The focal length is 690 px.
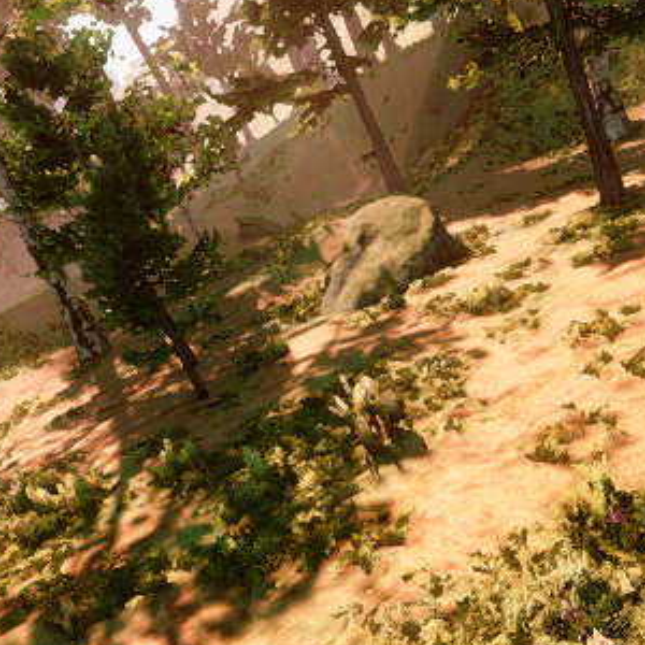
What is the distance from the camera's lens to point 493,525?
4523 millimetres

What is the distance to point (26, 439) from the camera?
13563 millimetres

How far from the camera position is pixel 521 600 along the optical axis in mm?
3695

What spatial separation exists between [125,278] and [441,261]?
5.60 meters

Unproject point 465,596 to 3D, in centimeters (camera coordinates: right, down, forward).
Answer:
(84, 161, 383)

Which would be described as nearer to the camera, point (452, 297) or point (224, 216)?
point (452, 297)

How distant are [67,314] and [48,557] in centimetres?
1084

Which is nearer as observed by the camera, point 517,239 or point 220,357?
point 517,239

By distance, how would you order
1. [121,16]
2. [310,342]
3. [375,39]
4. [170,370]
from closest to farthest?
1. [310,342]
2. [170,370]
3. [375,39]
4. [121,16]

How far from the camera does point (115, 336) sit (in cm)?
1916

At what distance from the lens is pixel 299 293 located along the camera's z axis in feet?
50.6

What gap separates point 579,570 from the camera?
3.40 meters

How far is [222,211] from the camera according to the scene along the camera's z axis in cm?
3518

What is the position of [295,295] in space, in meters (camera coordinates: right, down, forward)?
(-0.58, -0.51, 15.42)

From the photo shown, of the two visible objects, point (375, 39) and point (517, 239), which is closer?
point (517, 239)

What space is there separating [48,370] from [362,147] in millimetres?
17460

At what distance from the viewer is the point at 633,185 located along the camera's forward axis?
11.9 m

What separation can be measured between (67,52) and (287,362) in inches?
262

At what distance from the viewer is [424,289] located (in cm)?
1152

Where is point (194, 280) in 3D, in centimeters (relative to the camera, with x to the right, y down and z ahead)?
(-190, -57, 1050)

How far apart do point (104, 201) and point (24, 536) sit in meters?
4.61

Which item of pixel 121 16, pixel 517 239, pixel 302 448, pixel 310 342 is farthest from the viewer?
pixel 121 16

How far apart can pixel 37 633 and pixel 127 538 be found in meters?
1.29
